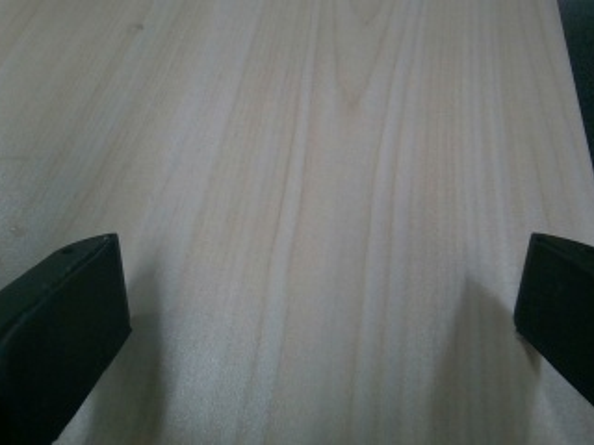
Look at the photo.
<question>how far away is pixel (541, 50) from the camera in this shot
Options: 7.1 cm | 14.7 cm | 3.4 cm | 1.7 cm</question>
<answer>14.7 cm</answer>
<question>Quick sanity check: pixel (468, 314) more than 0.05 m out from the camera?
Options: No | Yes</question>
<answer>Yes</answer>
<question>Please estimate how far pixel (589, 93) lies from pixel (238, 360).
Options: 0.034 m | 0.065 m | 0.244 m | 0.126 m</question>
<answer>0.244 m</answer>
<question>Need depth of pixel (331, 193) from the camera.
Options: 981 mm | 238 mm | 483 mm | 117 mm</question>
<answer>117 mm</answer>
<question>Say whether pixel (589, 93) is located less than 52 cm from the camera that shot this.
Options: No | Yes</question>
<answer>Yes</answer>
